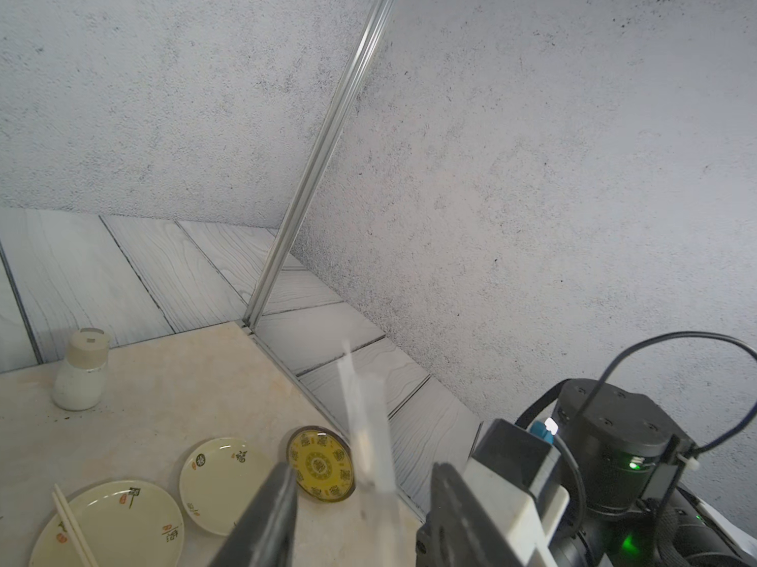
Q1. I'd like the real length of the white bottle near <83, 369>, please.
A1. 0.118 meters

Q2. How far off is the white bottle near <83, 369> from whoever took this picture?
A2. 0.485 meters

